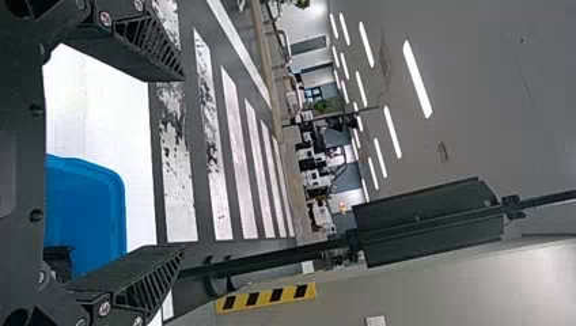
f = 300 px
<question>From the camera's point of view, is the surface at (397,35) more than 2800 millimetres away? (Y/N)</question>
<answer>Y</answer>
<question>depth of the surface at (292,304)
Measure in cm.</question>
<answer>215.7 centimetres</answer>
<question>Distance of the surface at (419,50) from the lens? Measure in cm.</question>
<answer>395.7 centimetres</answer>
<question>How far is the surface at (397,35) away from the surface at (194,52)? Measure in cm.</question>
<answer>314.0 centimetres</answer>
